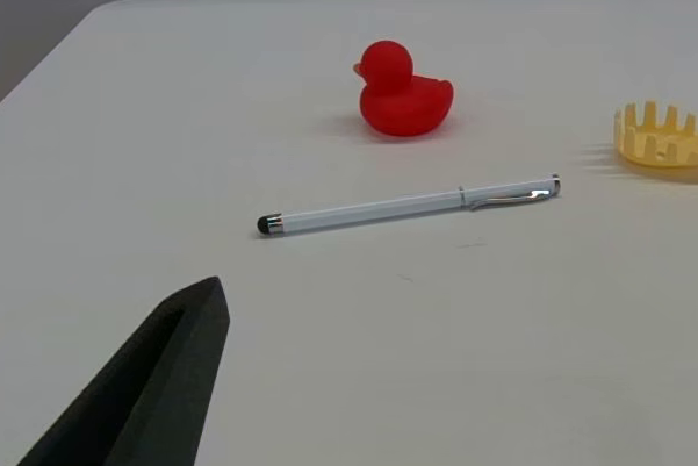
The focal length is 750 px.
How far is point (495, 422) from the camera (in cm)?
25.0
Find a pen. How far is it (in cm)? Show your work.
Location: (410, 207)
Endpoints: (258, 228), (559, 187)
Span in the image = √((559 - 258)² + (228 - 187)²) = 304 px
Actual span ≈ 14.0 cm
Distance = focal length × actual span / span in the image = 750 × 14.0 / 304 = 34.5 cm
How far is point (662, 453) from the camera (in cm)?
23.8
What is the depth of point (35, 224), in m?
0.346
